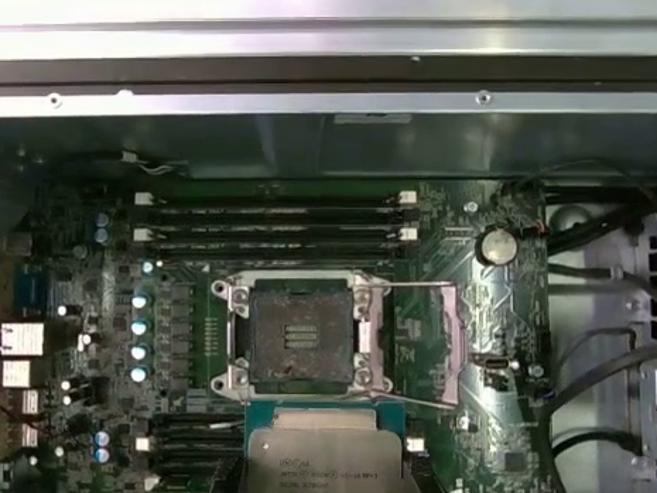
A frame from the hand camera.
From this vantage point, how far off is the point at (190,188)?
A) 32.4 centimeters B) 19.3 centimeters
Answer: A
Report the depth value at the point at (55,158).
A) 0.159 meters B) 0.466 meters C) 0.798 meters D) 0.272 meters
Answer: D
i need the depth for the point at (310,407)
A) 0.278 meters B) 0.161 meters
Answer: B
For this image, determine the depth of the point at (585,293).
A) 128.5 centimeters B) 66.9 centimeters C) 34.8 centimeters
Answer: C
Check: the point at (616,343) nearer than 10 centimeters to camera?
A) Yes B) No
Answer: B
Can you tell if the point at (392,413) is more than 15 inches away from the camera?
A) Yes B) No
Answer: B
